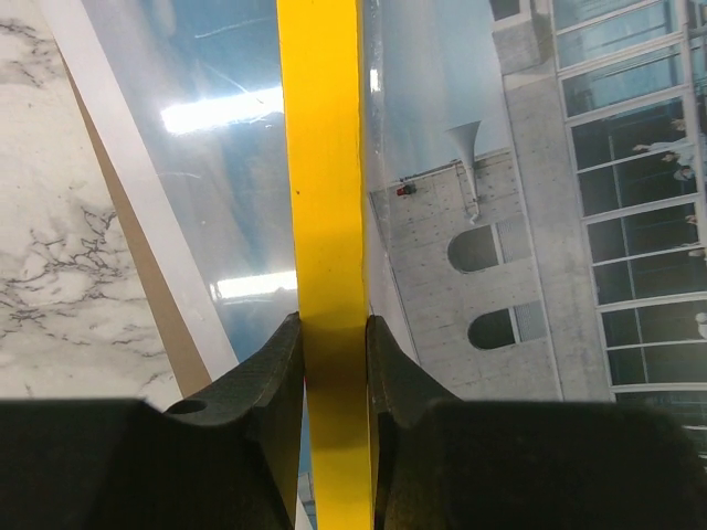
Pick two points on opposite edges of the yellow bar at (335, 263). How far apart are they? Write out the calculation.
True span ~ 2.0 cm
Edge pixels: (296, 266), (364, 262)
Span in the image = sqrt((364 - 296)**2 + (266 - 262)**2) = 68 px
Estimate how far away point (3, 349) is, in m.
0.190
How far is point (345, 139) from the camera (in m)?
0.118
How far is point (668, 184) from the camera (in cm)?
15.5
